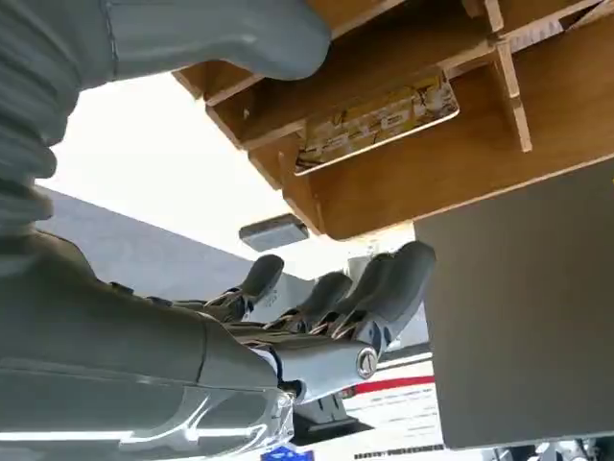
The laptop lid seen at [590, 308] appears at a camera distance of 23.5 cm.
Measured from the camera, the point at [239, 213] is 48.2 cm away.
Looking through the camera, the point at [209, 183] is about 41.9 cm away.
The point at [562, 325] lies at a distance from the laptop lid seen at [590, 308] of about 1.8 cm.
Looking at the point at [444, 292] and the point at [562, 325], the camera sits closer to the point at [562, 325].
Out of the point at [504, 140] and the point at [602, 391], the one further from the camera is the point at [602, 391].
The point at [358, 127] has a depth from the camera of 14.5 cm.
